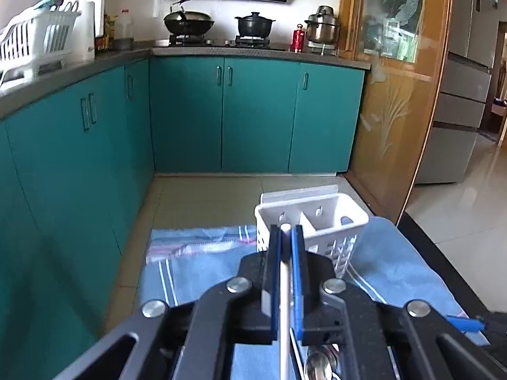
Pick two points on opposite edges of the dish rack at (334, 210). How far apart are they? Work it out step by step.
Real span ≈ 14.6 cm
Edge pixels: (258, 205), (357, 237)
Apparent span = sqrt((357 - 258)^2 + (237 - 205)^2) = 104 px
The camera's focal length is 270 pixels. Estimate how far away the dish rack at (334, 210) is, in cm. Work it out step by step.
Depth = focal length * real span / apparent span = 270 * 14.6 / 104 = 37.9 cm
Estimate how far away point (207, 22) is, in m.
1.437
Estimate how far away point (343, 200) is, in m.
0.405
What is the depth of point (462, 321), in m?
0.239
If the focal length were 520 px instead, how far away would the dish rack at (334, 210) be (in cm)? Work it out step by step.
Depth = focal length * real span / apparent span = 520 * 14.6 / 104 = 73.0 cm
